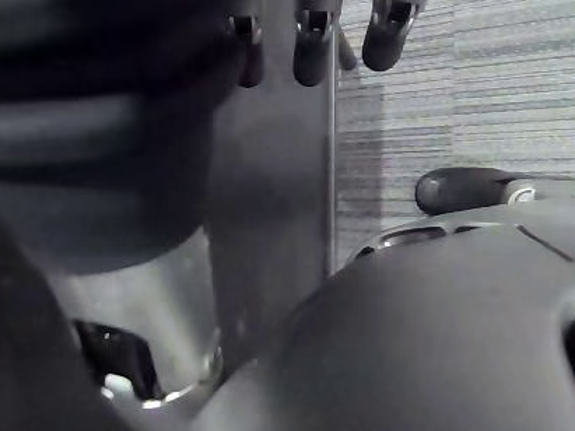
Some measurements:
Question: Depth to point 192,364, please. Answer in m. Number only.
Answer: 0.070

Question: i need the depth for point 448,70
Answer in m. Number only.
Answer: 0.588

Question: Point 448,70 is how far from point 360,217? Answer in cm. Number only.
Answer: 23.5

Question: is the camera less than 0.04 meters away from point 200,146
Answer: nope

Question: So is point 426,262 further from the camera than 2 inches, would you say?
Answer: yep

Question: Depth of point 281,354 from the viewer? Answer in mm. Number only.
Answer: 74

